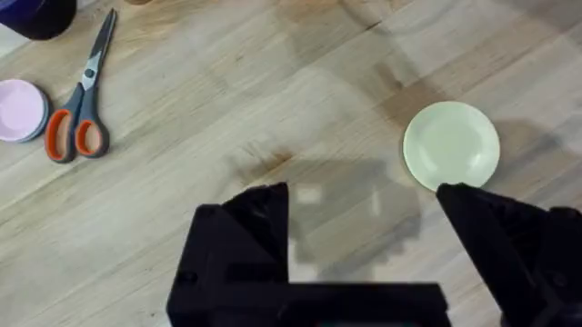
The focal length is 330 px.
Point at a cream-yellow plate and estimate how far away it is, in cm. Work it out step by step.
Pixel: (452, 144)
Endpoints: (402, 149), (499, 140)
Size in pixels = √((499 − 402)² + (149 − 140)²) = 97 px
Actual size ≈ 11.7 cm
Depth = focal length × actual size / size in pixels = 330 × 11.7 / 97 = 39.8 cm
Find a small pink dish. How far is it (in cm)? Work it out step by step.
Pixel: (19, 111)
Endpoints: (25, 81), (25, 141)
Size in pixels = 141 − 81 = 60 px
Actual size ≈ 7.7 cm
Depth = focal length × actual size / size in pixels = 330 × 7.7 / 60 = 42.4 cm
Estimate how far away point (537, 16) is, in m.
0.418
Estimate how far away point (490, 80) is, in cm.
41.4
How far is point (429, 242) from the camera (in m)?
0.401
